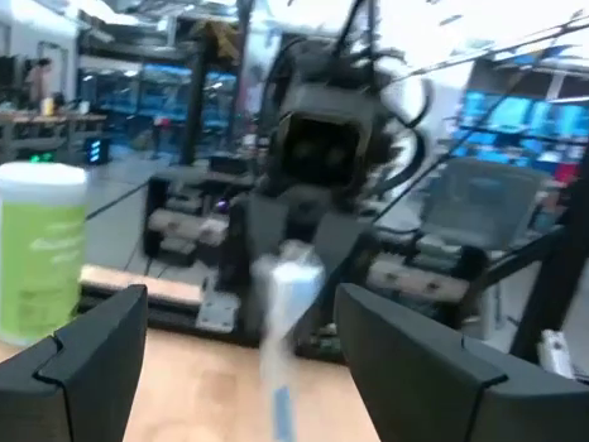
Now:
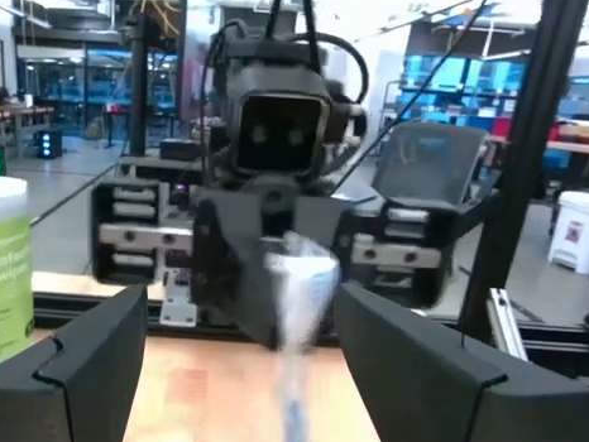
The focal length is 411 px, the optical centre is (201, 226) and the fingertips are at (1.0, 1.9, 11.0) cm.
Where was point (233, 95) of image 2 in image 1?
[285, 109]
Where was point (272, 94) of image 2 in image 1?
[321, 112]
